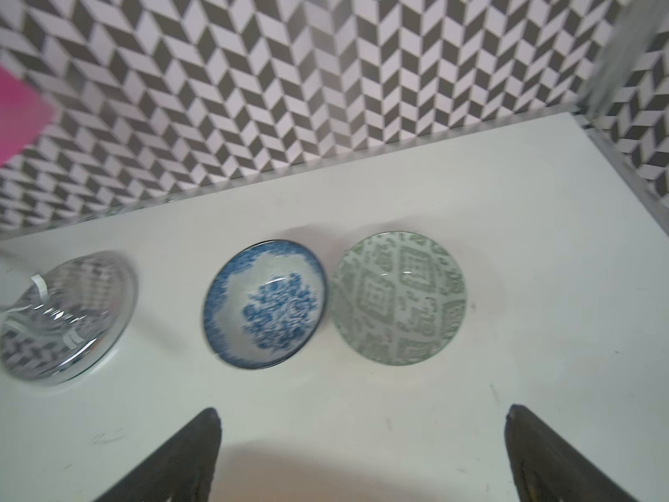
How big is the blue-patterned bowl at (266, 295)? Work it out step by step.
Actual size ~ 11.0 cm
Edges: (225, 264), (304, 343)
Apparent size = sqrt((304 - 225)**2 + (343 - 264)**2) = 112 px
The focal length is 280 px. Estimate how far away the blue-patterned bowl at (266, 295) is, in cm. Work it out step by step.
Distance from the camera = focal length * actual size / apparent size = 280 * 11.0 / 112 = 27.5 cm
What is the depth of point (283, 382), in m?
0.274
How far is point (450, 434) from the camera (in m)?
0.236
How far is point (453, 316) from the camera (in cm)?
23.8
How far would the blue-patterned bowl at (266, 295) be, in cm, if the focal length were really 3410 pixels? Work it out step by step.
Distance from the camera = focal length * actual size / apparent size = 3410 * 11.0 / 112 = 334.9 cm
